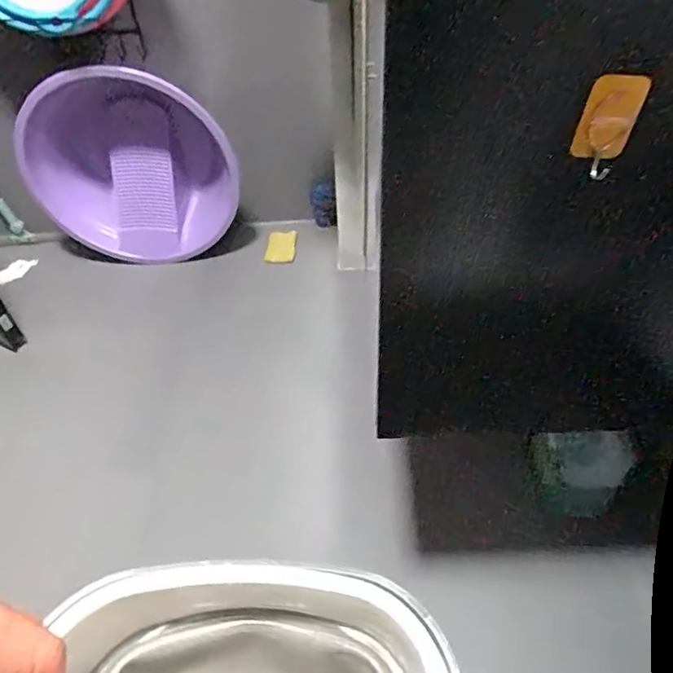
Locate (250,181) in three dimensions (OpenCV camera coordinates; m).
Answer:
(-0.229, -0.413, 1.460)

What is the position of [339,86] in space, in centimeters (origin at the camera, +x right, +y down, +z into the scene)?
(0.5, -47.2, 103.8)

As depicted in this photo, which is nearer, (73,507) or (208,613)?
(208,613)

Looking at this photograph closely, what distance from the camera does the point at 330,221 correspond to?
1500mm

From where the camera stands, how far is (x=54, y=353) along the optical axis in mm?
1484

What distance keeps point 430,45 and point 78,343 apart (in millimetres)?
1384

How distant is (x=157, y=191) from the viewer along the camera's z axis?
1.416 metres

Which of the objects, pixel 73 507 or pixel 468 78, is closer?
pixel 468 78

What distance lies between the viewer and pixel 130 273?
153.4cm

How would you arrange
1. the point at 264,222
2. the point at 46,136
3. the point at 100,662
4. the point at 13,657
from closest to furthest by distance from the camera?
1. the point at 13,657
2. the point at 100,662
3. the point at 46,136
4. the point at 264,222

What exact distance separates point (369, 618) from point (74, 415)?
4.267 feet

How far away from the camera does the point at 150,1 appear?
1.150 m

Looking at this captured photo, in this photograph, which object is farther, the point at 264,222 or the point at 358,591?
the point at 264,222

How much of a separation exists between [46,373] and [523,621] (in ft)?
4.171

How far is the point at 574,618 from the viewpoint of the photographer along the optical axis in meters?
0.912

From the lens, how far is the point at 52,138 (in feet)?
4.384

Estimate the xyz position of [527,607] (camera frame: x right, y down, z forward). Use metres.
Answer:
(0.331, 0.469, 0.951)

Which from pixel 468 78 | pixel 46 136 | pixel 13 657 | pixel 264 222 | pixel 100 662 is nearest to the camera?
pixel 13 657

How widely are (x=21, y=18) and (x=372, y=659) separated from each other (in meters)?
1.195

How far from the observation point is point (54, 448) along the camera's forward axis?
1414 mm

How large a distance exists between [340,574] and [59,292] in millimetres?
1440

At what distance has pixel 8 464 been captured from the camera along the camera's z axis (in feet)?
4.517

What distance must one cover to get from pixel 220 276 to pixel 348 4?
82.8cm
